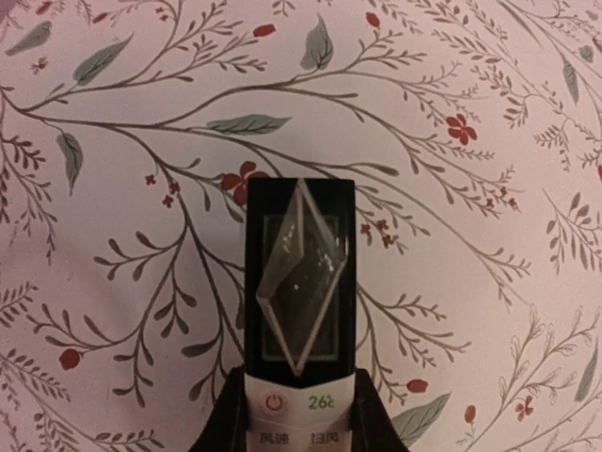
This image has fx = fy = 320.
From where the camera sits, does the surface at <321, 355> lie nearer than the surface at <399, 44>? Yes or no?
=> yes
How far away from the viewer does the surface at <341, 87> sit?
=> 11.7 centimetres
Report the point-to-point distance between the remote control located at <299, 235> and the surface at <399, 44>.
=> 10.4 centimetres
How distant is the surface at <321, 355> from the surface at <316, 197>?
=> 3.9 centimetres
